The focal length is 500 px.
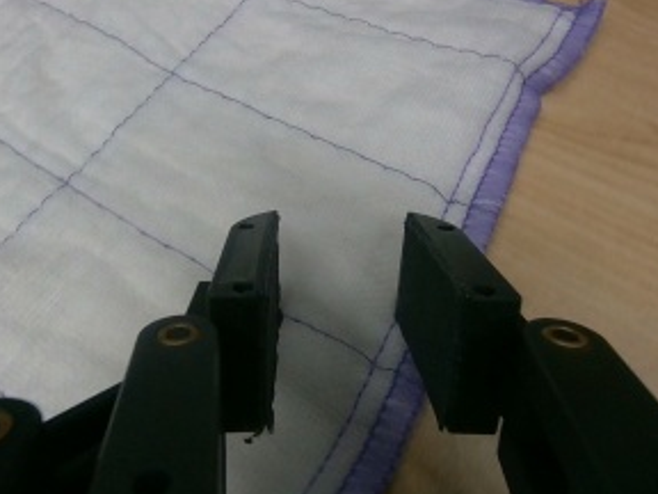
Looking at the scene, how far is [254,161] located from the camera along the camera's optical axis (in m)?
0.131

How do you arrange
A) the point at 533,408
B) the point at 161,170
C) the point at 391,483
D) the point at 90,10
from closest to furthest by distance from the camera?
the point at 533,408, the point at 391,483, the point at 161,170, the point at 90,10

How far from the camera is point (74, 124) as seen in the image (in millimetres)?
133

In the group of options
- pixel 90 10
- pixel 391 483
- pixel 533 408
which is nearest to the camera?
pixel 533 408

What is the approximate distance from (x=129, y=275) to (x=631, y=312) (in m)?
0.115

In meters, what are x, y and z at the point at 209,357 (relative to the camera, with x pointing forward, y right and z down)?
(0.063, -0.016, 0.014)

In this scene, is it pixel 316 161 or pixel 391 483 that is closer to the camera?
pixel 391 483

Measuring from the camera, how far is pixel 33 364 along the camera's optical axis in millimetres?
103

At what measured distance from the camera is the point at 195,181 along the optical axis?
0.415 feet

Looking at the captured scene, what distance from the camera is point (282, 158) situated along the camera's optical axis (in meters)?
0.131

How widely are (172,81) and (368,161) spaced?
6.3 centimetres

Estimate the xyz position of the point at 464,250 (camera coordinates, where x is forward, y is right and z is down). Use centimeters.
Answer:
(8.4, 2.2, 0.1)

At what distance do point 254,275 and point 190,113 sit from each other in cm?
7.9

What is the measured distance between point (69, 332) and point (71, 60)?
8.7 centimetres

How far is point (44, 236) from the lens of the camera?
11.6cm

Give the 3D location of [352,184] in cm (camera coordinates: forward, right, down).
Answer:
(12.9, 0.6, -1.6)

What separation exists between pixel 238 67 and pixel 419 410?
10.7cm

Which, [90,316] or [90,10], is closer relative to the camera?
[90,316]

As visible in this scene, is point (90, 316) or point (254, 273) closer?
point (254, 273)

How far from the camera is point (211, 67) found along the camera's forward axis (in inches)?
5.72

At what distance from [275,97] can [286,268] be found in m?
0.054

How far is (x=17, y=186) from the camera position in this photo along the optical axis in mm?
122

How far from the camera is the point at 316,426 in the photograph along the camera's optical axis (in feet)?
0.334
